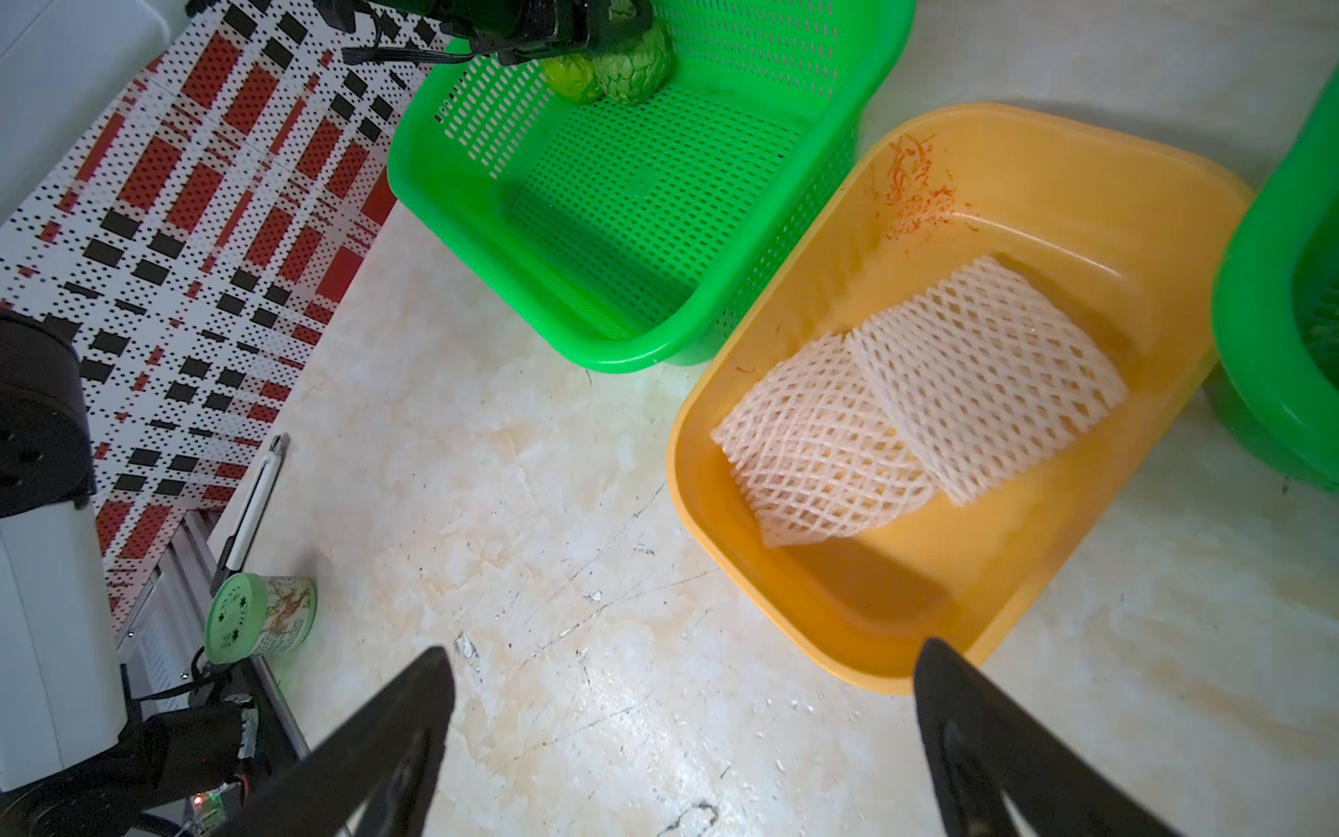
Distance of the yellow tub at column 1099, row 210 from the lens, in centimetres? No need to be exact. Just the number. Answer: 22
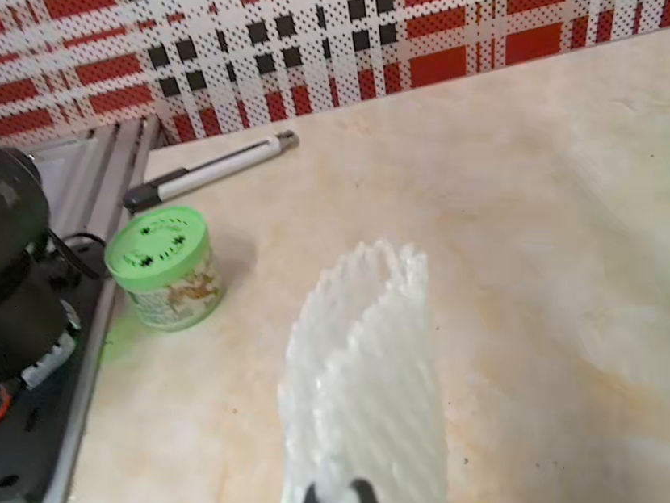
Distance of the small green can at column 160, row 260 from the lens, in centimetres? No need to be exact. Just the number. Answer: 35
